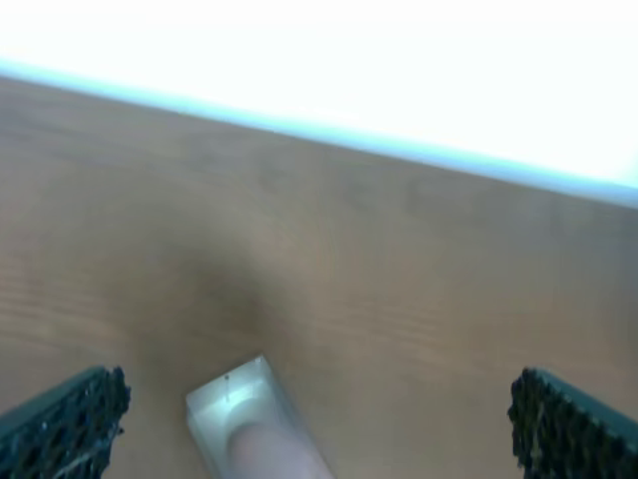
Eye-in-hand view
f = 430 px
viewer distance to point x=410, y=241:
52.9 centimetres.
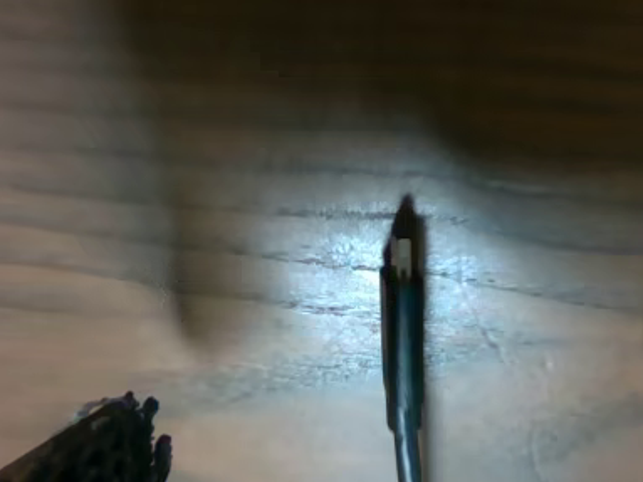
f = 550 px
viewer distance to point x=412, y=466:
11.6 centimetres.
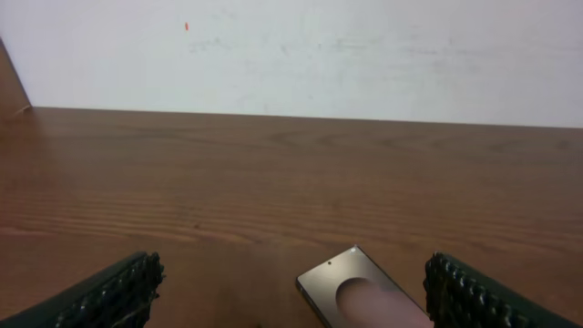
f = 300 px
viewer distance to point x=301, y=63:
55.7 centimetres.
